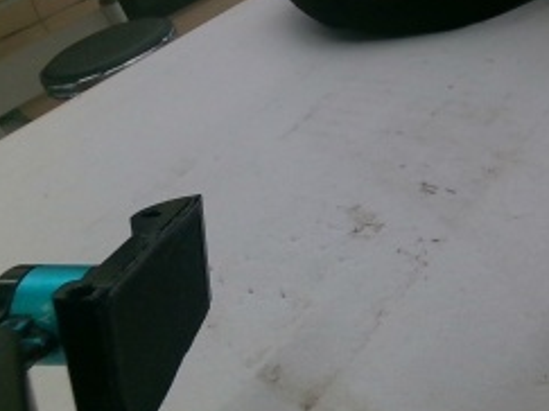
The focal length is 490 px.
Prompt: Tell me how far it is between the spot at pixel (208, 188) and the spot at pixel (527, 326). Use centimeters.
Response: 16.8 centimeters

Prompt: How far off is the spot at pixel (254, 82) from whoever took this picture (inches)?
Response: 13.6 inches

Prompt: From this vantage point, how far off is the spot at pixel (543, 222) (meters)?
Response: 0.166 meters

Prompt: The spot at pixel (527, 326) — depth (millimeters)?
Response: 139 millimeters

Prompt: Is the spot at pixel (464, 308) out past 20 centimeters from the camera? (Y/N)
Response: N

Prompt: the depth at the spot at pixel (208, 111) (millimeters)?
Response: 332 millimeters

